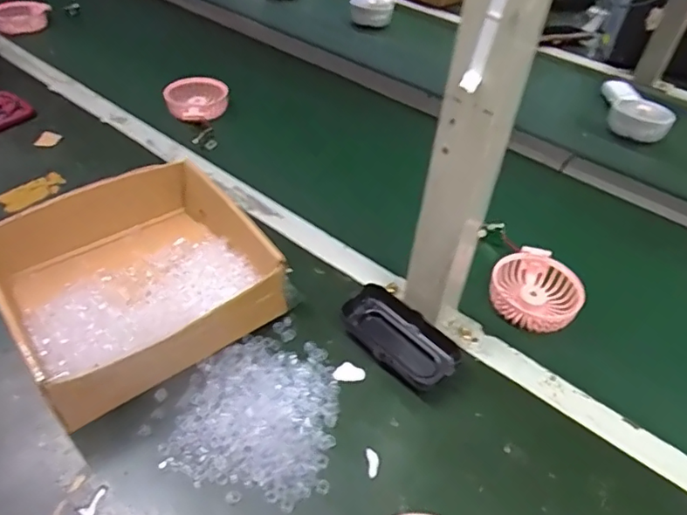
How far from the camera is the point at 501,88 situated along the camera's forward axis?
35.2cm

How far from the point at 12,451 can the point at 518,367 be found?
0.414 m

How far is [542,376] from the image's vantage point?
0.488 meters

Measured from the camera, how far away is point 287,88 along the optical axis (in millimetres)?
1402

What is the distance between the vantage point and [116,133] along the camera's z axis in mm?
720

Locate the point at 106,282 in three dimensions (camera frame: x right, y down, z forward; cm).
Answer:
(-22.4, 2.3, 51.2)

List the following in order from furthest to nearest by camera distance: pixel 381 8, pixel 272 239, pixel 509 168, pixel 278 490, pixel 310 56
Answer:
pixel 310 56, pixel 381 8, pixel 509 168, pixel 272 239, pixel 278 490

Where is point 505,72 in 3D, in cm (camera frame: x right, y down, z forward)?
(10.7, -12.2, 34.5)

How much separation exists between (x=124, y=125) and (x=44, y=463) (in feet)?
1.569

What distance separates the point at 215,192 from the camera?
1.933 feet

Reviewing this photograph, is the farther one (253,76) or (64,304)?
(253,76)

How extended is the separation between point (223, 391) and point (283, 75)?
1107 mm

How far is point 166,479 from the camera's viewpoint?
1.313 ft

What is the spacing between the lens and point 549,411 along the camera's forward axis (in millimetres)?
441

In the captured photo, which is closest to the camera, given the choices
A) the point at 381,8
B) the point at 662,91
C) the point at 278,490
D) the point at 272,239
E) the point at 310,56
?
the point at 278,490

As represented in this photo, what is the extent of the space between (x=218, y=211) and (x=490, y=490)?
38.3cm

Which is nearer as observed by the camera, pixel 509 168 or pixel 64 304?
pixel 64 304

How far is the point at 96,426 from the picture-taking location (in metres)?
0.428

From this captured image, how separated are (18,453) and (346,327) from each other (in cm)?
26.8

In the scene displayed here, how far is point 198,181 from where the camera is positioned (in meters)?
0.582

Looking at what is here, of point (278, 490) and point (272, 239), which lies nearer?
point (278, 490)

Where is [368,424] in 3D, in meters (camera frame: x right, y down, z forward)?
(0.020, 0.132, 0.433)

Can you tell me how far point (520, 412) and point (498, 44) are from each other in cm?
28.8
